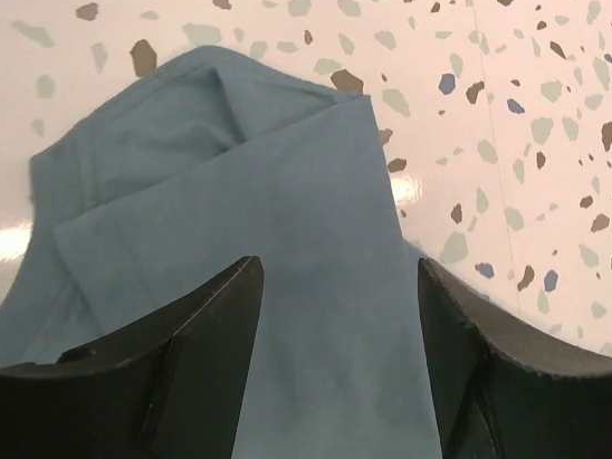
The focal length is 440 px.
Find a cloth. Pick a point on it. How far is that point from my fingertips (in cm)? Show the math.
Where the fingertips would meet: pixel (338, 266), depth ≈ 14.8 cm
Cloth: pixel (225, 158), depth ≈ 23.6 cm
Forward = object depth - fingertip depth = 23.6 - 14.8 = 8.8 cm
Right of the fingertips ≈ -6.6 cm
Down from the fingertips ≈ -4.4 cm
Distance = sqrt(forward^2 + right^2 + down^2) = sqrt(8.8^2 + (-6.6)^2 + (-4.4)^2) = 11.8 cm
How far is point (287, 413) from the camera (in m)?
0.235
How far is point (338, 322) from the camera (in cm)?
25.0
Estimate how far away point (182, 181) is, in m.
0.227
